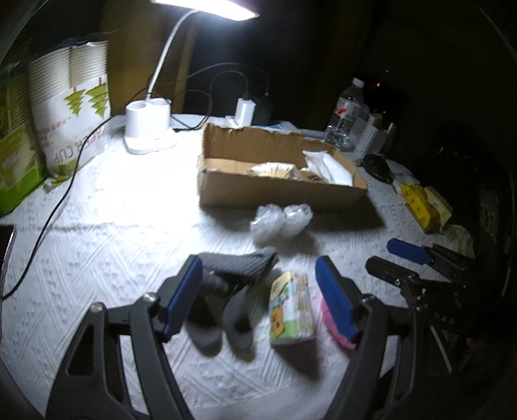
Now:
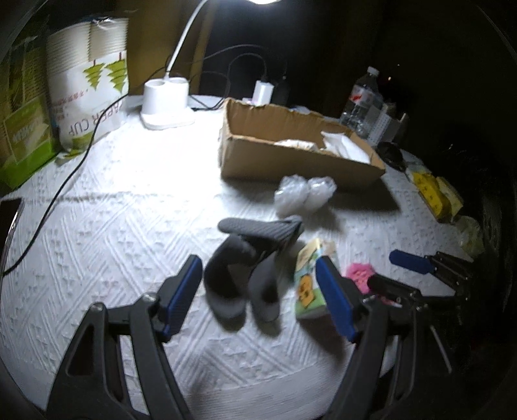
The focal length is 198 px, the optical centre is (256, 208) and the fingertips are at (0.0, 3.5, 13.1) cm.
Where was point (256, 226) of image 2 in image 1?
[228, 262]
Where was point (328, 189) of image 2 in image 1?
[305, 217]
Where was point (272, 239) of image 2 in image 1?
[242, 275]
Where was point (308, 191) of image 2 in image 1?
[283, 221]
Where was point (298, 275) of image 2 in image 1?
[271, 304]
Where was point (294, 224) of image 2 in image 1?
[266, 257]
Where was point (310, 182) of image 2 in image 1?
[285, 210]
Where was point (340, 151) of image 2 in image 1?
[321, 171]
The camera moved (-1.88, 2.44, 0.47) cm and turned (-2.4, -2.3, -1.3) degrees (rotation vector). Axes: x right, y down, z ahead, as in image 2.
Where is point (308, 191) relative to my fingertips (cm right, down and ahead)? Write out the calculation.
Match in image 1: (283, 221)
Lens distortion: small
With the camera's turn undone = (283, 221) rotated by (2.4, 2.3, 1.3) degrees = (291, 213)
Disparity in y = 213 − 191 = 22 px
Pixels from centre = 213 − 208 = 5 px
Depth = (focal length × move down − pixels from centre × move ahead) / disparity = (198 × 2.44 − 5 × 0.47) / 22 = (483.12 − 2.35) / 22 = 480.77 / 22 = 21.9 cm
Right of the camera = (x − centre x) × depth / focal length = (308 − 256) × 21.9 / 198 = 5.8 cm
Down from the camera = (y − centre y) × depth / focal length = (191 − 208) × 21.9 / 198 = -1.9 cm
From the fingertips = (right, down, depth) − fingertips = (5.8, -1.9, 21.9) − (0.0, 3.5, 13.1) = (5.8, -5.4, 8.8) cm
Would the fingertips close on that exact spot? no
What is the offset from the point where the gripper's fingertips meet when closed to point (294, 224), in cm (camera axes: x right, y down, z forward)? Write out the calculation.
Match in image 1: (266, 257)
Lens distortion: small
With the camera's turn undone = (266, 257) rotated by (2.4, 2.3, 1.3) degrees = (273, 249)
Disparity in y = 249 − 224 = 25 px
Pixels from centre = 249 − 208 = 41 px
Depth = (focal length × move down − pixels from centre × move ahead) / disparity = (198 × 2.44 − 41 × 0.47) / 25 = (483.12 − 19.27) / 25 = 463.85 / 25 = 18.6 cm
Right of the camera = (x − centre x) × depth / focal length = (294 − 256) × 18.6 / 198 = 3.6 cm
Down from the camera = (y − centre y) × depth / focal length = (224 − 208) × 18.6 / 198 = 1.5 cm
From the fingertips = (right, down, depth) − fingertips = (3.6, 1.5, 18.6) − (0.0, 3.5, 13.1) = (3.6, -2.0, 5.5) cm
Would the fingertips close on that exact spot? no
